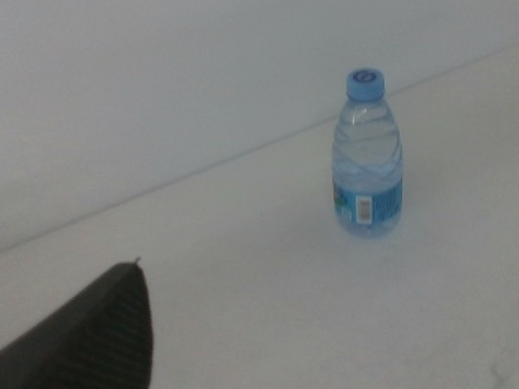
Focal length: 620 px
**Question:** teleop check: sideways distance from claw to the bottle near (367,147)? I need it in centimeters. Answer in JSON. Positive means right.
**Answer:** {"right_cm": 3.7}

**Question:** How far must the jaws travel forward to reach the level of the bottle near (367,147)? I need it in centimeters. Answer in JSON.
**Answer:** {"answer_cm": 39.0}

